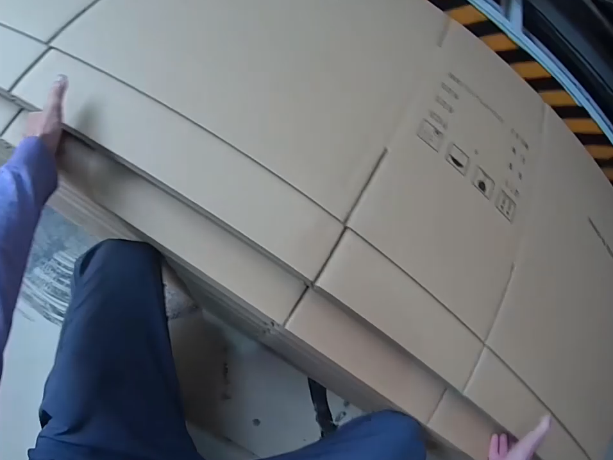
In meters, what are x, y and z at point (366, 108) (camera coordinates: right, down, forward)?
(0.104, -0.192, 0.607)

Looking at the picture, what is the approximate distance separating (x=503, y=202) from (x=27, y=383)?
956mm

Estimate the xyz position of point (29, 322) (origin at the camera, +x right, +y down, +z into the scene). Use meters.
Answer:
(-0.539, 0.176, 0.618)

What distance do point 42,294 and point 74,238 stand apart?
0.135 m

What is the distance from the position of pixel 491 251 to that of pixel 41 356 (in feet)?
2.762

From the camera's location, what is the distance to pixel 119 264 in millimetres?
505

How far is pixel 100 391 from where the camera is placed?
0.404 metres

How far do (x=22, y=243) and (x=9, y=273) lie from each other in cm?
4.8

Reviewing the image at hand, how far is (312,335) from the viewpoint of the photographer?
0.540 metres

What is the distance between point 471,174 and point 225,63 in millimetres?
438

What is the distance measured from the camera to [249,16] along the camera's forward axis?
0.604m

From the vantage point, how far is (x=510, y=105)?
75.0 cm

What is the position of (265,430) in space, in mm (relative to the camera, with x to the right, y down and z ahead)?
(-65, 398, 714)

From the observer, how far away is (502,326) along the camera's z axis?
1.916 ft

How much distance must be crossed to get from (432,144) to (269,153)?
0.918 ft

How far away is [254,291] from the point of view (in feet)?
1.764

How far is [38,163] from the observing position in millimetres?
378

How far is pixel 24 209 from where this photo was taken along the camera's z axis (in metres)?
0.327
